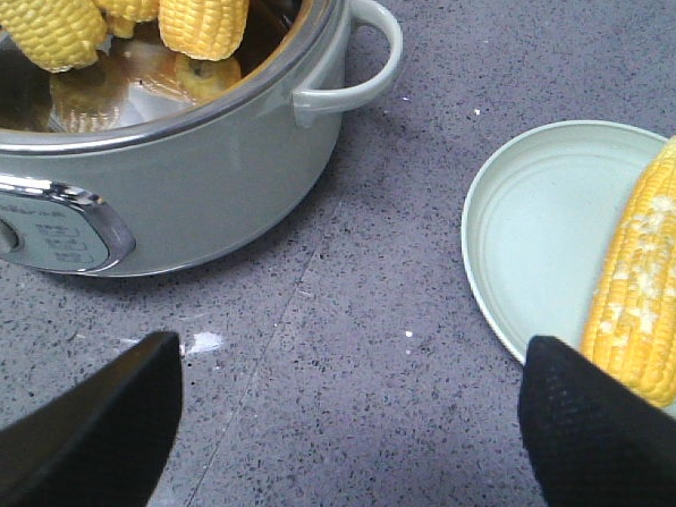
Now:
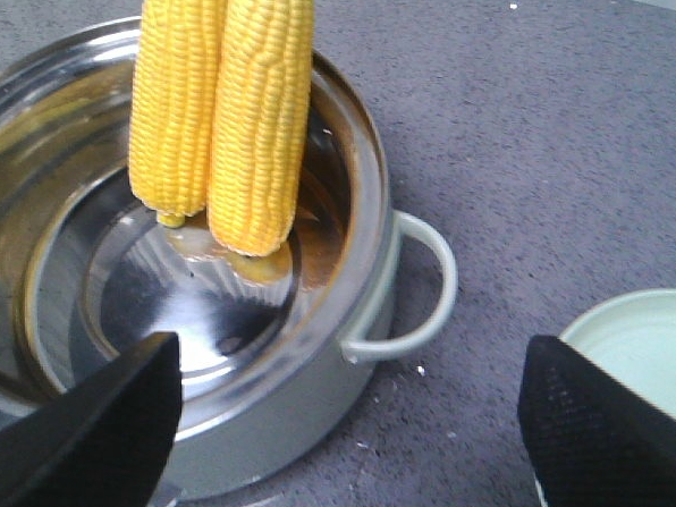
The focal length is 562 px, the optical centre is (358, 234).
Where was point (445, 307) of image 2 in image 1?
[389, 65]
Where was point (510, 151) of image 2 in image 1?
[455, 14]
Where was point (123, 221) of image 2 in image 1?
hidden
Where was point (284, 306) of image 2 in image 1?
hidden
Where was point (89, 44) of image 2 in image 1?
out of view
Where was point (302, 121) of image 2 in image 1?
out of view
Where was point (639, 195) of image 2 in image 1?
[568, 57]
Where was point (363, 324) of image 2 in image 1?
[315, 76]
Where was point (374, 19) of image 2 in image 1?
out of view
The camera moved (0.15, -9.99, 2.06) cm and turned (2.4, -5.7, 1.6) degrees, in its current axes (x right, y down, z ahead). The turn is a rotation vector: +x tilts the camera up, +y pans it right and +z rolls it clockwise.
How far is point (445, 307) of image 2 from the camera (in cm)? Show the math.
Same point in image 1: (389, 65)
Lens distortion: small
With the camera's turn undone = (389, 65) rotated by (-2.4, 5.7, -1.6) degrees = (440, 87)
Disparity in y = 87 - 307 = -220 px
Pixels from centre = 87 - 234 = -147 px
Depth = (focal length * move down - pixels from centre * move ahead) / disparity = (562 * (-9.99) - (-147) * 2.06) / (-220) = (-5614.38 - (-302.82)) / (-220) = -5311.56 / (-220) = 24.1 cm
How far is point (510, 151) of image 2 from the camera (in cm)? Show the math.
Same point in image 1: (455, 14)
Lens distortion: small
With the camera's turn undone = (455, 14) rotated by (-2.4, 5.7, -1.6) degrees = (506, 33)
Disparity in y = 33 - 151 = -118 px
Pixels from centre = 33 - 234 = -201 px
Depth = (focal length * move down - pixels from centre * move ahead) / disparity = (562 * (-9.99) - (-201) * 2.06) / (-118) = (-5614.38 - (-414.06)) / (-118) = -5200.32 / (-118) = 44.1 cm
